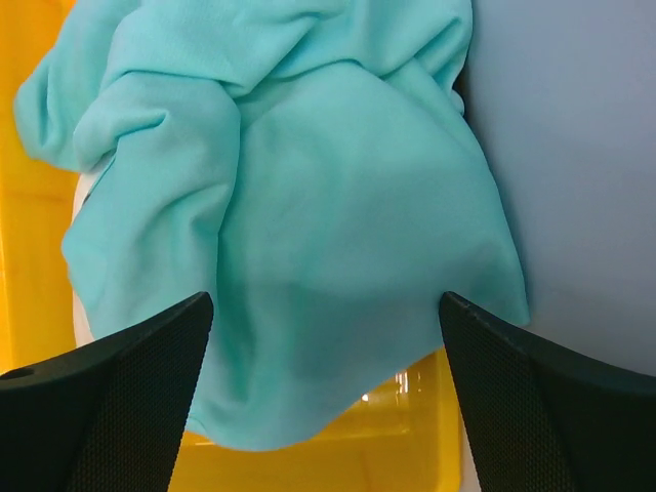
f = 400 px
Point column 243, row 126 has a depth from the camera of 17 centimeters.
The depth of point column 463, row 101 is 20 centimeters.
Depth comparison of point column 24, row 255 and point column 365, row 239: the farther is point column 24, row 255.
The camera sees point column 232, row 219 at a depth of 17 centimeters.
